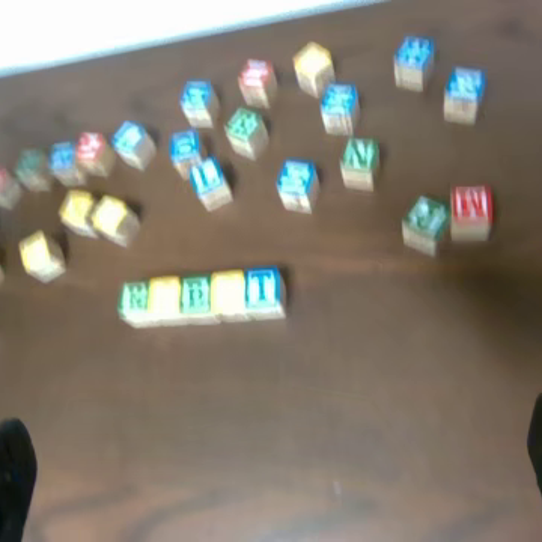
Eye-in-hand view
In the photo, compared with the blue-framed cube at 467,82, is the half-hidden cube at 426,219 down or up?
down

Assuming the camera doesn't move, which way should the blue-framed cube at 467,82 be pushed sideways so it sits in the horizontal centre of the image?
left

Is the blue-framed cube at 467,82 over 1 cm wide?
Yes

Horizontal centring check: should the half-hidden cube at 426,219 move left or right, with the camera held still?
left

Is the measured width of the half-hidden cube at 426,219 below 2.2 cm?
No

